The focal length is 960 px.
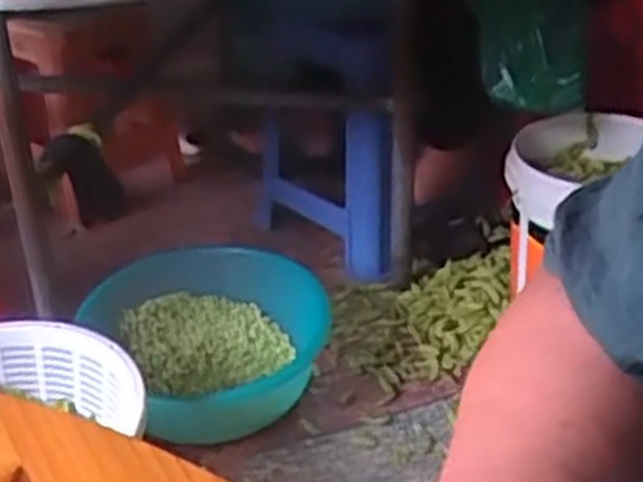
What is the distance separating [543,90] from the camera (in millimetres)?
1715

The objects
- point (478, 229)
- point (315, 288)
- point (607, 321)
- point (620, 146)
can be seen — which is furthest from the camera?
point (478, 229)

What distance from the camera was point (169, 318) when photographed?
166.4cm

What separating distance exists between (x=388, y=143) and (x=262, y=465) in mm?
688

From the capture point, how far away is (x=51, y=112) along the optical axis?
78.23 inches

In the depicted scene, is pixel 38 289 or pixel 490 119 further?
pixel 490 119

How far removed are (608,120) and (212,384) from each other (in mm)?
929

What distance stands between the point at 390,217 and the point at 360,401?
478 mm

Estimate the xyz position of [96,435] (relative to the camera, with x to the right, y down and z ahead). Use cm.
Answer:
(-9.7, 8.4, 40.7)

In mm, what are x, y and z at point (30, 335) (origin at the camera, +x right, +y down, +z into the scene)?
(-424, 138, 1365)

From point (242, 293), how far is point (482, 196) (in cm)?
59.9

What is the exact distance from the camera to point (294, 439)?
4.967 feet

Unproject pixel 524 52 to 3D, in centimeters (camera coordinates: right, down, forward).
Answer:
(35.4, -33.0, 171.7)

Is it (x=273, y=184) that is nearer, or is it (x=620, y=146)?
(x=620, y=146)

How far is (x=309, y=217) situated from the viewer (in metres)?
2.082

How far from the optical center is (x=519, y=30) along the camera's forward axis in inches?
67.90

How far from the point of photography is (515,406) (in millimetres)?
303

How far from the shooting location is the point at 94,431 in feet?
1.342

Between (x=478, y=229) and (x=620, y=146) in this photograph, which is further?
(x=478, y=229)

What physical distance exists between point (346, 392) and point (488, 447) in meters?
1.342

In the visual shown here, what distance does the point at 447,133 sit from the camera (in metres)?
1.913

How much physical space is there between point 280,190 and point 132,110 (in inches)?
15.04

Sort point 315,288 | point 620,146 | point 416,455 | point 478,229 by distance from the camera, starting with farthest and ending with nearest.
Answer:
point 478,229 → point 620,146 → point 315,288 → point 416,455
